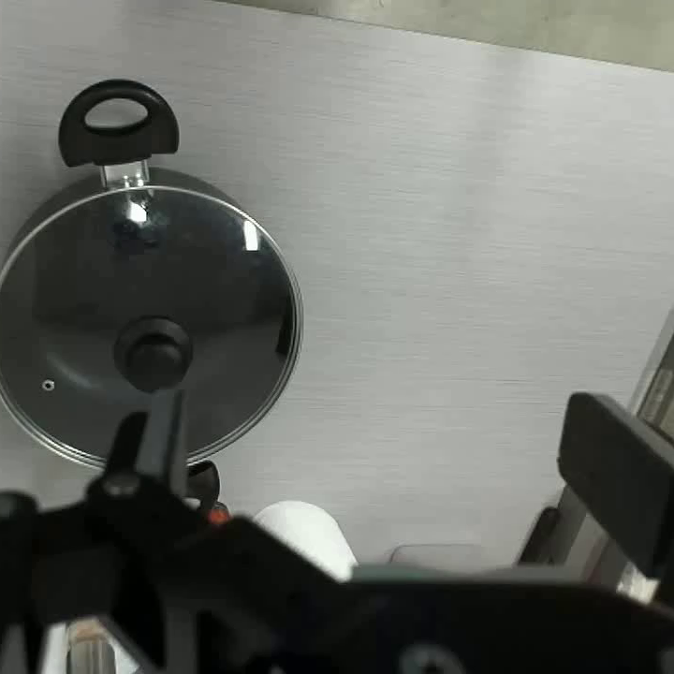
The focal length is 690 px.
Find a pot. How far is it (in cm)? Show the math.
Location: (148, 291)
Opposite edges: (88, 464), (202, 181)
Apparent size = sqrt((202 - 88)^2 + (464 - 181)^2) = 305 px
Actual size: about 25.4 cm
Depth = focal length * actual size / apparent size = 690 * 25.4 / 305 = 57.5 cm
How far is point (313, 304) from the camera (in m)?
0.685
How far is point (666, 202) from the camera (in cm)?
71.0
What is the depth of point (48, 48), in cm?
54.1
